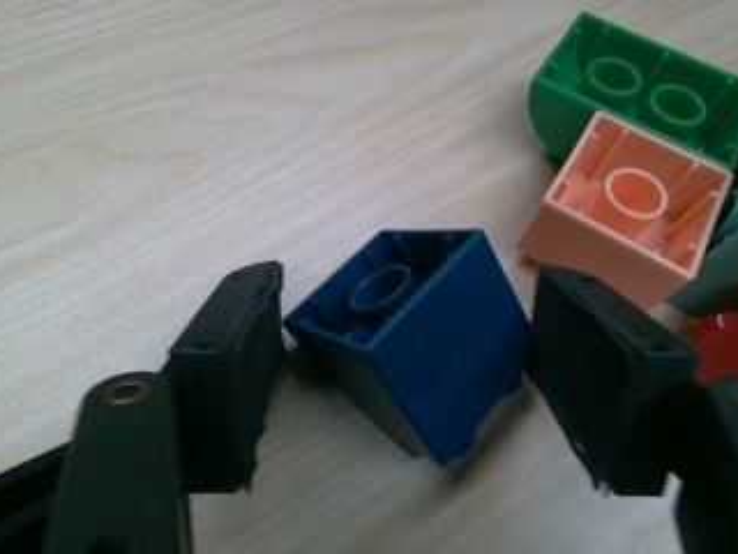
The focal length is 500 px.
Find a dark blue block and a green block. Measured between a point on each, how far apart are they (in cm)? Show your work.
Dark blue block: at (413, 328), depth ≈ 7.1 cm
Green block: at (610, 72), depth ≈ 12.5 cm
Offset across the image ≈ 8.0 cm
Depth offset = 12.5 − 7.1 = 5.4 cm
Total distance = √(offset across the image² + depth offset²) = √(8.0² + 5.4²) = 9.7 cm
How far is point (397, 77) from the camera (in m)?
0.151
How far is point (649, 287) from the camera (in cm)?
10.0
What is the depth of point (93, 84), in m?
0.144
